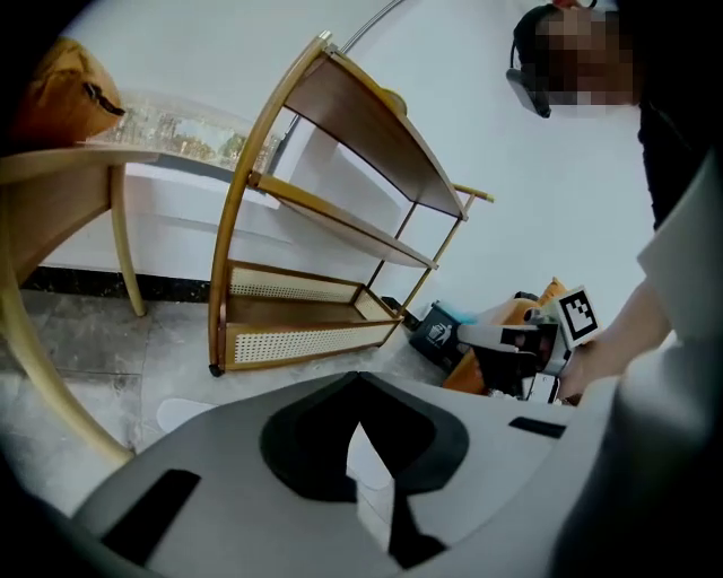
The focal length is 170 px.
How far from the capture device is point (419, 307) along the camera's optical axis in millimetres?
1170

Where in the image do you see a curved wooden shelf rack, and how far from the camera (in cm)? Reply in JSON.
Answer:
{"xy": [338, 225], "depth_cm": 29.3}

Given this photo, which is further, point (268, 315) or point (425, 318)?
point (425, 318)

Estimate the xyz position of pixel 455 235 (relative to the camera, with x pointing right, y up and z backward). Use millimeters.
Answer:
(638, 360, -1028)

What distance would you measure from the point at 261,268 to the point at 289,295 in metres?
0.172

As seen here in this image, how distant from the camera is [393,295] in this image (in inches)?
49.47

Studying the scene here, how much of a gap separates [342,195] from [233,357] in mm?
595

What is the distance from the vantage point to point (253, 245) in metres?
0.492

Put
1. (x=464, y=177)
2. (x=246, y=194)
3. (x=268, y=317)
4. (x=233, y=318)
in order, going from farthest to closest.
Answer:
1. (x=464, y=177)
2. (x=268, y=317)
3. (x=233, y=318)
4. (x=246, y=194)

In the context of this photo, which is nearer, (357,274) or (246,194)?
(246,194)

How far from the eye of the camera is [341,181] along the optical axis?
532 millimetres

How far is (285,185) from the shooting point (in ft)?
0.656

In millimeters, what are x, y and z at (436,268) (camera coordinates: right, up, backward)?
(288, 79, -612)

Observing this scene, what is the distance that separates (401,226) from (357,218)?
1.729 ft

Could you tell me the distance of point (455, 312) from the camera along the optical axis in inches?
35.28

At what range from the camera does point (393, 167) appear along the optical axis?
44.6cm

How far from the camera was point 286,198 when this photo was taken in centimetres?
21.1

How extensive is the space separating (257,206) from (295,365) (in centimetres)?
49.4
